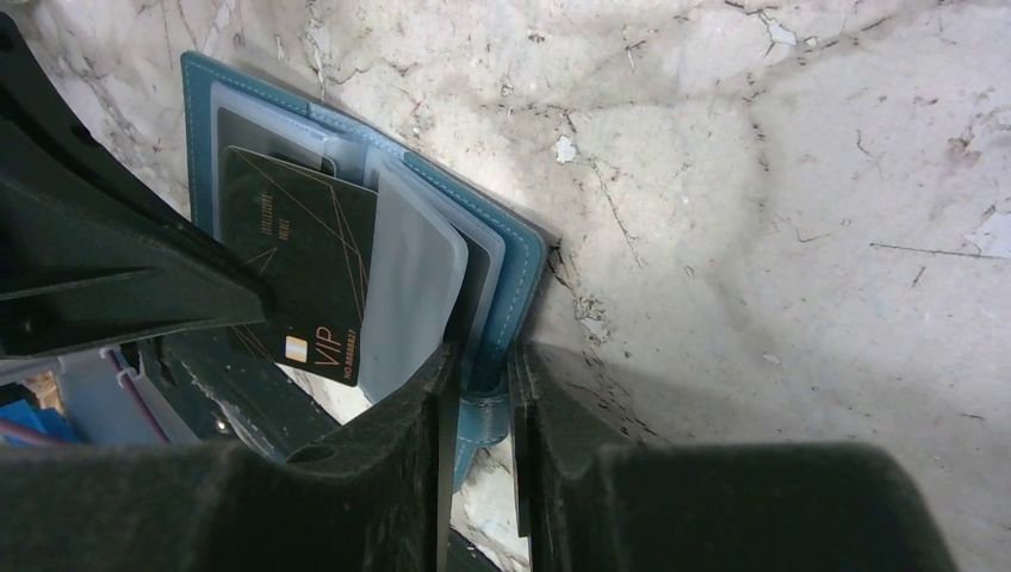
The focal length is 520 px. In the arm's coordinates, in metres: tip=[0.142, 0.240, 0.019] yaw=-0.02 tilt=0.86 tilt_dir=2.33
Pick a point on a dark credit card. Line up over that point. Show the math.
Dark credit card: pixel (296, 213)
Where the gripper would land: (485, 353)
Offset right in the image ≈ -0.073 m
Offset up in the image ≈ 0.035 m
Image right, in the arm's axes = (cos(yaw), sin(yaw)) = (cos(-0.02), sin(-0.02)) = (1.000, -0.020)
Image up, in the arm's axes = (-sin(yaw), cos(yaw)) = (0.020, 1.000)
Move = offset right × image right + offset up × image up = -0.073 × (1.000, -0.020) + 0.035 × (0.020, 1.000) = (-0.072, 0.036) m
Target = tip + move = (0.142, 0.240) + (-0.072, 0.036) = (0.070, 0.276) m
Length of the move = √((-0.072)² + 0.036²) = 0.080 m
Lined up before the move (within 0.02 m)? 0.080 ≥ 0.02, so no
